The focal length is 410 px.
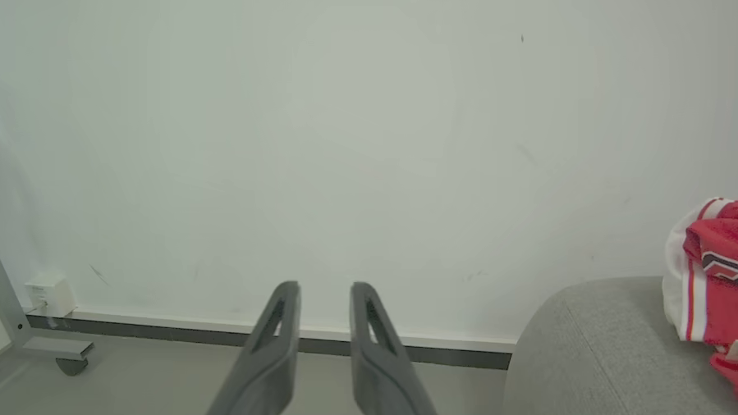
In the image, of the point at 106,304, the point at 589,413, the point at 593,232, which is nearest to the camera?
the point at 589,413

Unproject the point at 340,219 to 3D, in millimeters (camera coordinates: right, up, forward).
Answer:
(-56, -22, 754)

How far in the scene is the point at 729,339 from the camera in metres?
0.304

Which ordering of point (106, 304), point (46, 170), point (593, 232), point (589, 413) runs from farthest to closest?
point (106, 304), point (46, 170), point (593, 232), point (589, 413)

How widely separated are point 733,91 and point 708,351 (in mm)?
460

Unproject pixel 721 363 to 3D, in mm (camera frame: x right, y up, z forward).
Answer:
(250, -110, 287)

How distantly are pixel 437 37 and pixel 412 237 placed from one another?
1.051 ft

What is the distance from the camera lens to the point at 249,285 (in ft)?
2.726

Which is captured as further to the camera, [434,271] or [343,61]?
[434,271]

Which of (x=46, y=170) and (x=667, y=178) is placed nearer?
(x=667, y=178)

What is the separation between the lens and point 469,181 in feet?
2.303

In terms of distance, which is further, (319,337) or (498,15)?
(319,337)

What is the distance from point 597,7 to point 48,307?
122.3 centimetres

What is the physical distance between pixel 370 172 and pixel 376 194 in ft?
0.133

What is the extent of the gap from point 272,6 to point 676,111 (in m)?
0.615

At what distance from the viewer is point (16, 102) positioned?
0.768m

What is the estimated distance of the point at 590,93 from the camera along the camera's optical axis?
2.097ft

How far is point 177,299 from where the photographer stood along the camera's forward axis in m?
0.869

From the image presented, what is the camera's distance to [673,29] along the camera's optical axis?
601 mm

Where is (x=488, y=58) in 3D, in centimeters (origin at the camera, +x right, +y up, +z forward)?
(17.0, 21.5, 64.3)

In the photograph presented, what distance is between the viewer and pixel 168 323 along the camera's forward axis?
34.78 inches

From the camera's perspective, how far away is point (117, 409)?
2.303 feet

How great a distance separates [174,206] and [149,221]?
75 millimetres
